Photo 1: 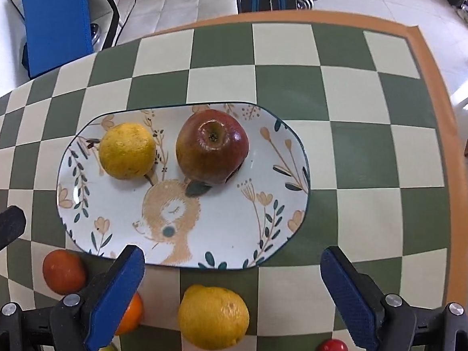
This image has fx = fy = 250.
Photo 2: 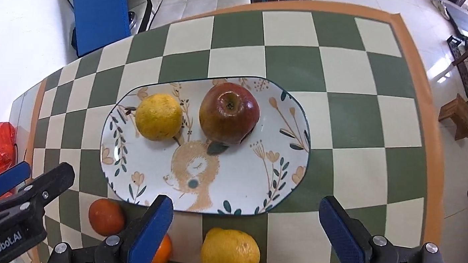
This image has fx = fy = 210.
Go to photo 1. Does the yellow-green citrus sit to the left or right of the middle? left
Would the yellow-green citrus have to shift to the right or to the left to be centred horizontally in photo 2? right
